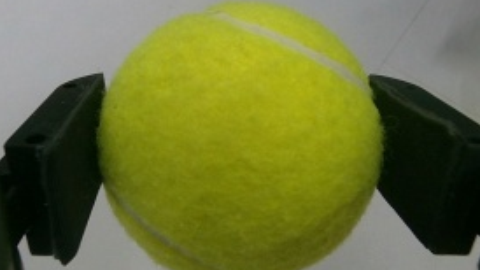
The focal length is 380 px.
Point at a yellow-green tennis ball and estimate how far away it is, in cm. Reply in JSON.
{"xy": [239, 128], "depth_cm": 7.6}
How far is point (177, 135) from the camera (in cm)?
7.9
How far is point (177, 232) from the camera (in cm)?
8.3
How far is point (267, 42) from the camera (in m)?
0.08
